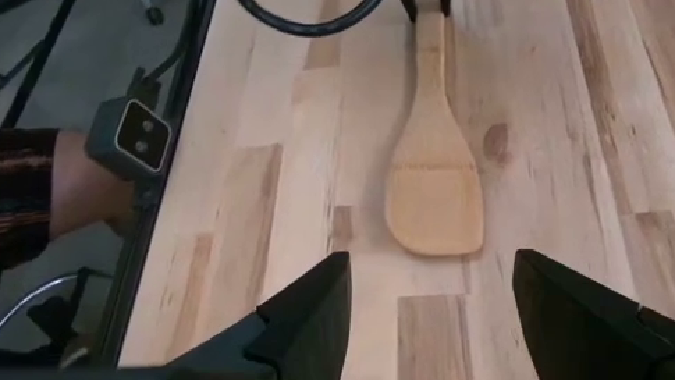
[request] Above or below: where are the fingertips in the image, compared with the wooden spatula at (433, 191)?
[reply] Below.
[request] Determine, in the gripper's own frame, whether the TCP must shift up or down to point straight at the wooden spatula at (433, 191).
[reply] Down.
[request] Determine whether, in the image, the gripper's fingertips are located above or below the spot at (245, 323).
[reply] Above.
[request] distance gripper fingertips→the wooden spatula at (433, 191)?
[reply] Roughly 18.7 cm.
